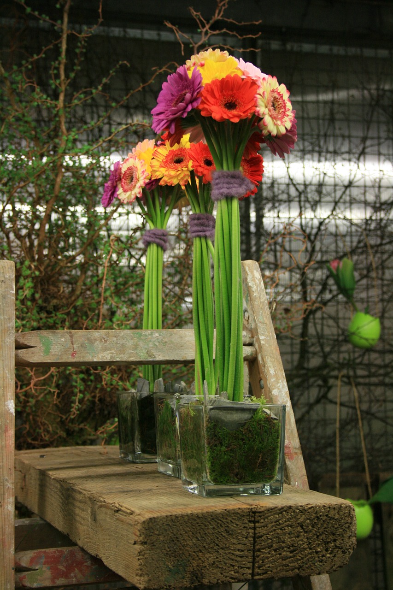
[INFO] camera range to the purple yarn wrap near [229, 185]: 4.9 ft.
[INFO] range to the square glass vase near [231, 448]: 4.5 ft.
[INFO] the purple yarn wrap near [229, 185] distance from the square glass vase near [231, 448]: 1.3 ft.
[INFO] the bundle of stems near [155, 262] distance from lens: 6.2 ft.
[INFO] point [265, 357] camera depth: 6.0 ft.
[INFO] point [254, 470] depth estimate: 4.6 ft.
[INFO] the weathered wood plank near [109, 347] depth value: 5.4 ft.
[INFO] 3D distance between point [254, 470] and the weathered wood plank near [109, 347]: 1.2 ft.
